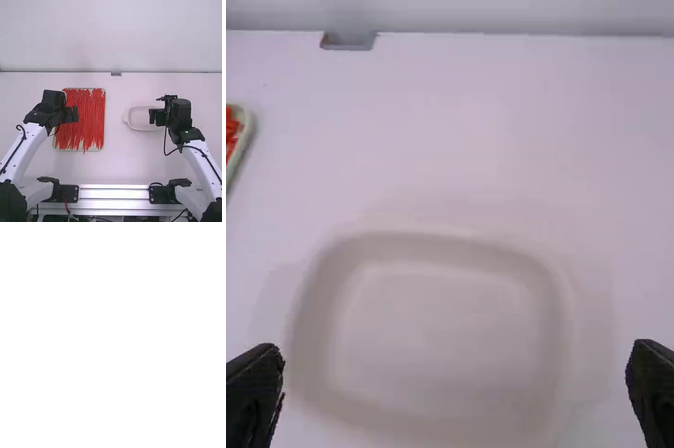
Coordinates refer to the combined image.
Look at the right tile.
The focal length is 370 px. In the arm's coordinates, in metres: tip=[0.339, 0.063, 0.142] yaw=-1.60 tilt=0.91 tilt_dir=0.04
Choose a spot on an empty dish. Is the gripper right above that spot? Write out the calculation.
Empty dish: pixel (436, 318)
Where the gripper would land: (479, 388)
Error right in the picture ≈ -0.030 m
Error up in the picture ≈ 0.048 m
Picture right, in the arm's axes = (cos(yaw), sin(yaw)) = (cos(-1.60), sin(-1.60)) = (-0.029, -1.000)
Picture up, in the arm's axes = (-sin(yaw), cos(yaw)) = (1.000, -0.029)
Move = error right · picture right + error up · picture up = -0.030 · (-0.029, -1.000) + 0.048 · (1.000, -0.029) = (0.049, 0.029) m
Goal = tip + move = (0.339, 0.063) + (0.049, 0.029) = (0.388, 0.092) m
Length of the move = √(0.049² + 0.029²) = 0.057 m
Lined up (within 0.02 m)? 0.057 ≥ 0.02, so no
